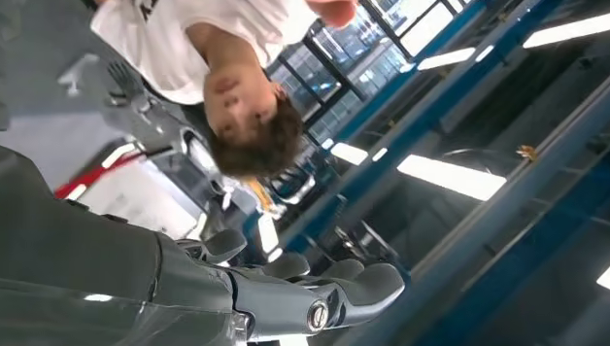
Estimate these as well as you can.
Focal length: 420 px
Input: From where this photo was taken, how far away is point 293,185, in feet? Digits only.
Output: 7.3
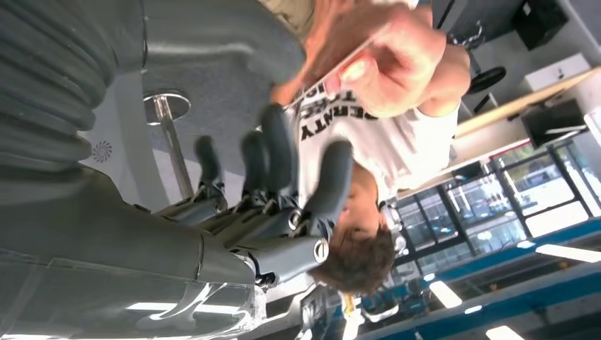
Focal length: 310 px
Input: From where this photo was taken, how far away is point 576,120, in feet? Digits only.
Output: 7.6
